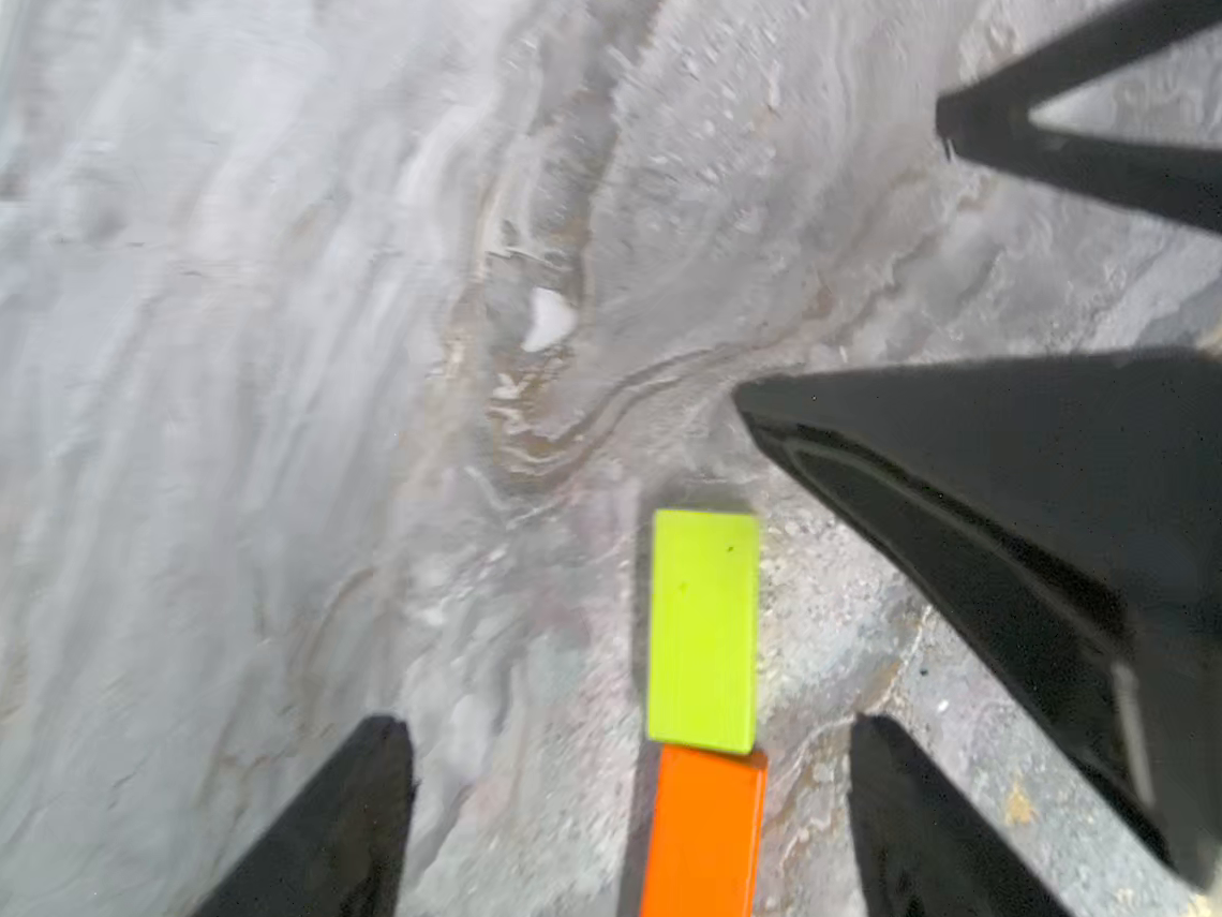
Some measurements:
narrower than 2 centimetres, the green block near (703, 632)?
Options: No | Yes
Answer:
No
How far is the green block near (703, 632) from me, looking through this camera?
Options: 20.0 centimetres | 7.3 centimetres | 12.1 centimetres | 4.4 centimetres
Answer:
20.0 centimetres
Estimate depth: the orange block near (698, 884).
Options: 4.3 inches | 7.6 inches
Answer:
7.6 inches
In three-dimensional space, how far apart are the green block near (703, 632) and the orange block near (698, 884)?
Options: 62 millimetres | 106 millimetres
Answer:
62 millimetres
